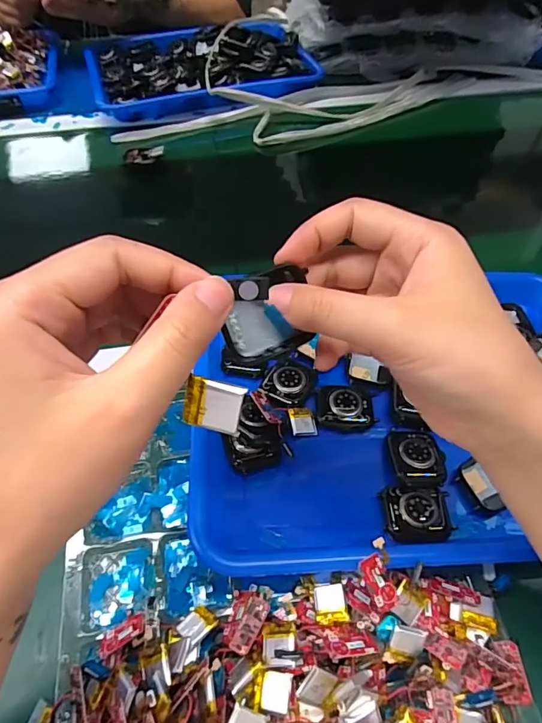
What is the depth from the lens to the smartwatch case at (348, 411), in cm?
34.3
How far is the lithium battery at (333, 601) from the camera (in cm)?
27.4
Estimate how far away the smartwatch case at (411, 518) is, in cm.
30.6
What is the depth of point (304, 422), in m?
0.336
